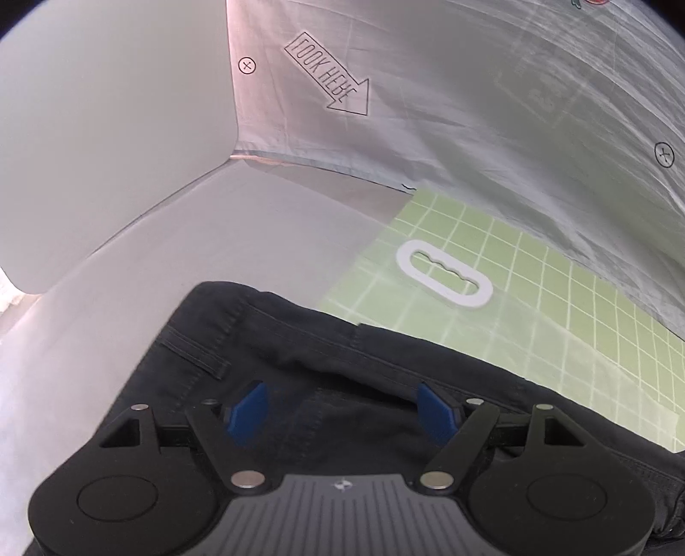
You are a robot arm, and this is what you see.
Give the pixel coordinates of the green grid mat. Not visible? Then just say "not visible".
<556, 299>
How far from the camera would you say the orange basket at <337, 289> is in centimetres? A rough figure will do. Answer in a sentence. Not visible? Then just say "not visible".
not visible
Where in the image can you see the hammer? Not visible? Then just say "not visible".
not visible
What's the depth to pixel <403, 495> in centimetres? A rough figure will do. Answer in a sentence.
The depth of pixel <403, 495> is 5 centimetres.
